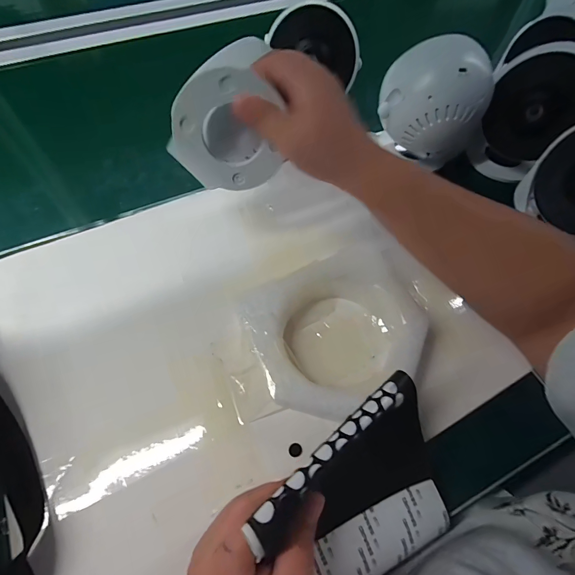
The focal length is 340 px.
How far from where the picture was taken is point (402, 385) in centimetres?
23.0

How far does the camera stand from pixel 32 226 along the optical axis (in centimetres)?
75.8

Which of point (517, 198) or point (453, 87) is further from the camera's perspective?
point (517, 198)

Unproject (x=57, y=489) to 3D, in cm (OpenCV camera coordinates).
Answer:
(-17.3, 15.2, 25.2)

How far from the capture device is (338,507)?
22.1cm

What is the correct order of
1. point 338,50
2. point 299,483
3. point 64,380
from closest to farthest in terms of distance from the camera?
1. point 299,483
2. point 64,380
3. point 338,50

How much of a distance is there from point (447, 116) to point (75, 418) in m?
0.453

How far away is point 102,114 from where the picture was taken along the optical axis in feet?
2.963

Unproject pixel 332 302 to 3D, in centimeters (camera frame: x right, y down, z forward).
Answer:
(4.5, 1.5, 33.5)

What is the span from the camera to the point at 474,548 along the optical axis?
0.239 meters

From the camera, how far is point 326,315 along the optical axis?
0.330 metres

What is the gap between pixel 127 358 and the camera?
1.029 ft

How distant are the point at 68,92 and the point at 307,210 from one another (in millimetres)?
849

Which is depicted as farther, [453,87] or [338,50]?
[338,50]

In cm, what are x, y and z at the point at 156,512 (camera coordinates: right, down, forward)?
(-9.6, 16.5, 24.7)

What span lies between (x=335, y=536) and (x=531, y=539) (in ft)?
0.423

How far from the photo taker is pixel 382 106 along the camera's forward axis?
38.4 cm

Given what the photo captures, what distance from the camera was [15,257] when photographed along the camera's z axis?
0.341 m

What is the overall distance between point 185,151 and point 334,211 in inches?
6.06

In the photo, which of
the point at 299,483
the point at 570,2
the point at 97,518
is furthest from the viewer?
the point at 570,2

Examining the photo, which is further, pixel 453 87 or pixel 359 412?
pixel 453 87

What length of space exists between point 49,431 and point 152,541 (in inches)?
4.76

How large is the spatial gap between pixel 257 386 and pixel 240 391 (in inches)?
0.59
